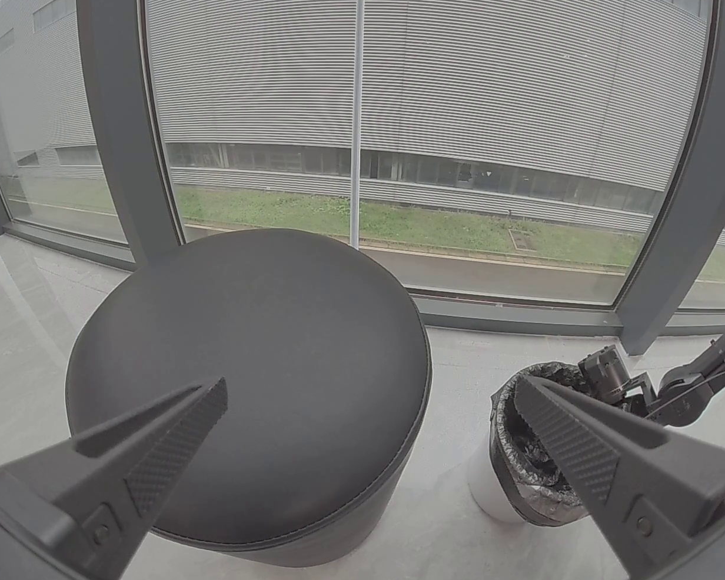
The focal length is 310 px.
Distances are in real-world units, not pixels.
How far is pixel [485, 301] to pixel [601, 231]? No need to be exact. Around 0.37 meters.
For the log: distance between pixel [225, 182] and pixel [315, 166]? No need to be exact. About 0.27 meters, straight-line.
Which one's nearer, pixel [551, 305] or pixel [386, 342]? The closer one is pixel [386, 342].
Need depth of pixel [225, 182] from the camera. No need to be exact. The camera is 0.75 meters from pixel [225, 182].
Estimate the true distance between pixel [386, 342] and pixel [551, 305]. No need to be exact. Close to 0.81 meters.
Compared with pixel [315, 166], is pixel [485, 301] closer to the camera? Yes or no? No.
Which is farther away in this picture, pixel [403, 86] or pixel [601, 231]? Probably pixel [601, 231].
